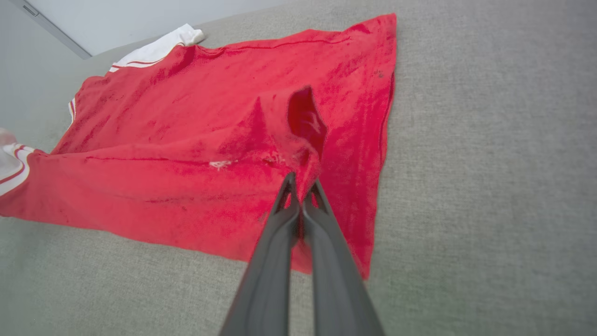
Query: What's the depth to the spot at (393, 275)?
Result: 129 mm
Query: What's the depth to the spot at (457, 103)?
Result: 163 mm
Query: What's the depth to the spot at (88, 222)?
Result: 212 mm
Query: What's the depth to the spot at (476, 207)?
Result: 131 mm
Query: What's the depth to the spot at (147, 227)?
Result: 185 mm
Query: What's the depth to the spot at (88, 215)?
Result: 207 mm
